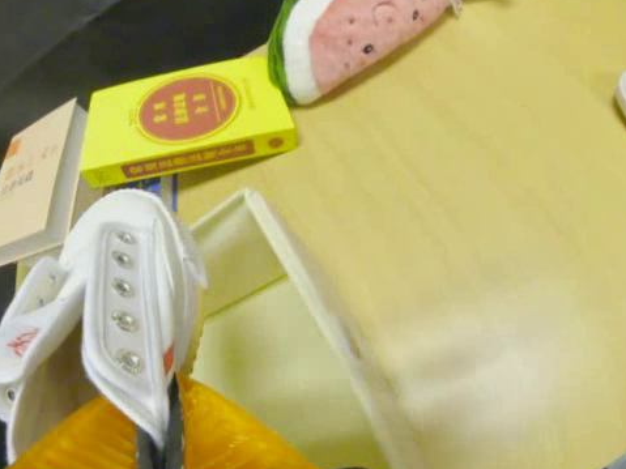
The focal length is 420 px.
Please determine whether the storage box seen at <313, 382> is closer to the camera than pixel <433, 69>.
yes
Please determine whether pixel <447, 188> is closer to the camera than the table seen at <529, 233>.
no
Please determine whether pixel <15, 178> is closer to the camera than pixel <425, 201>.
no
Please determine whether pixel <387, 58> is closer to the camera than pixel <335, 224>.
no
